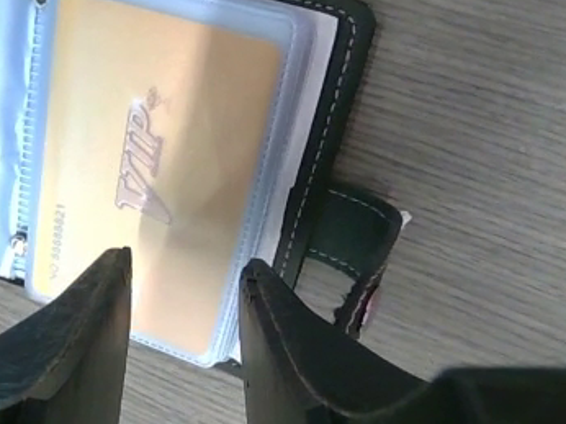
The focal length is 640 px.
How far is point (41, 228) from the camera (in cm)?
17.7
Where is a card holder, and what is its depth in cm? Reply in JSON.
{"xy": [84, 92], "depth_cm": 15.6}
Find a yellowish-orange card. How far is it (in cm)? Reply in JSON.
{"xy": [161, 97], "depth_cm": 14.9}
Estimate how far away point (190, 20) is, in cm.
14.1
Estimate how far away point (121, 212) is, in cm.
16.4
